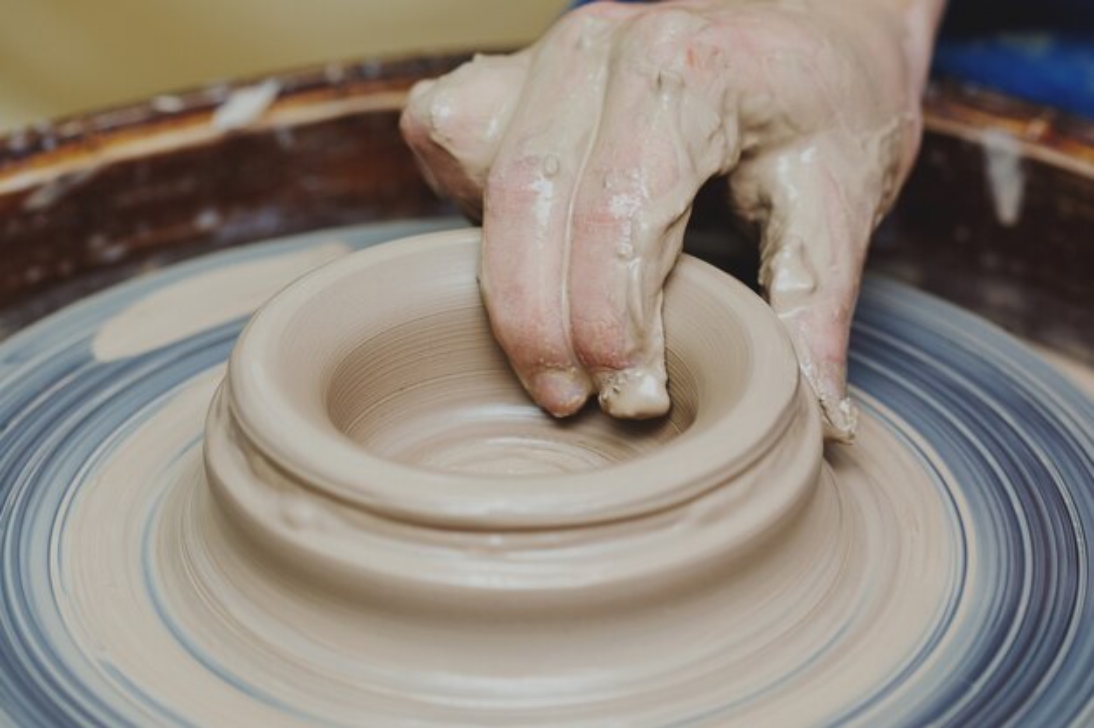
Input: Give me the depth of the clay pot rim near (493, 491).
Output: About 398 millimeters.
Input: How long is the clay pot rim near (493, 491) physically?
Output: About 112 millimeters.
